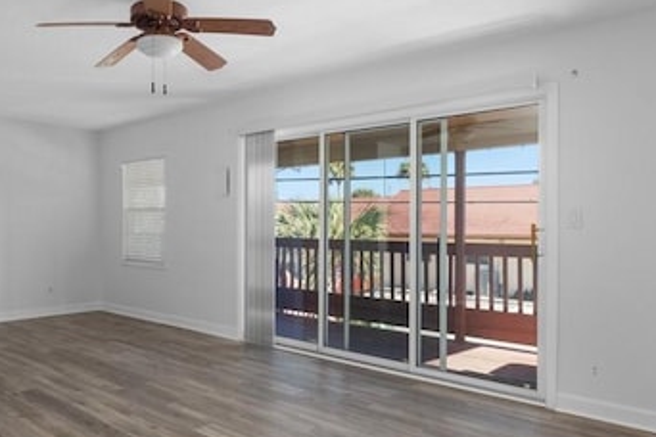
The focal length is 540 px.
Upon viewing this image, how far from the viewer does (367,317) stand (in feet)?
15.7

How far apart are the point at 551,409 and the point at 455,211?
1469mm

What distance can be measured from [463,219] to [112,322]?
13.8ft

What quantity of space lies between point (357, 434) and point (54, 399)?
6.65ft

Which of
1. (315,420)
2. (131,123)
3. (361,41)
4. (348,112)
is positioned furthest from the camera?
(131,123)

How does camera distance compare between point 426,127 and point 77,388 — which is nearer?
point 77,388

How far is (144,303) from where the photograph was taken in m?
6.45

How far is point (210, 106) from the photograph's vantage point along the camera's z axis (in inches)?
226

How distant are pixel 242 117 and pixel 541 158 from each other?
2807mm

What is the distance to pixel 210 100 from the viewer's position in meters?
5.59

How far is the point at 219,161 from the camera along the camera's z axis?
18.5 ft

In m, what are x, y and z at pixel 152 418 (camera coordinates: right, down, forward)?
(-1.08, 1.23, 3.14)

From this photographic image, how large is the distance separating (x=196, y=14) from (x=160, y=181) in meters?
3.45

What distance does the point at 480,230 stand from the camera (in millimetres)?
4238

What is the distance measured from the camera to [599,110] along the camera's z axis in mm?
3700

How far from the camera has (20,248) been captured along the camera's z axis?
20.3 ft

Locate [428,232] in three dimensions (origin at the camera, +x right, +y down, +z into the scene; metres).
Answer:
(0.74, 0.11, 4.35)

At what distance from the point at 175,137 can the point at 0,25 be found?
2.88m

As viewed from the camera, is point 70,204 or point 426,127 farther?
point 70,204

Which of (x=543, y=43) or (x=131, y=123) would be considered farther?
(x=131, y=123)

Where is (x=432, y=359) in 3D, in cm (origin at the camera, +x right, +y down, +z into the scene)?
(78, 110, 437)

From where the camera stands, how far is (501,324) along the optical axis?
176 inches

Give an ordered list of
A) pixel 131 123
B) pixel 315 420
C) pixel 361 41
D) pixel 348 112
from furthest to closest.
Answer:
pixel 131 123, pixel 348 112, pixel 361 41, pixel 315 420
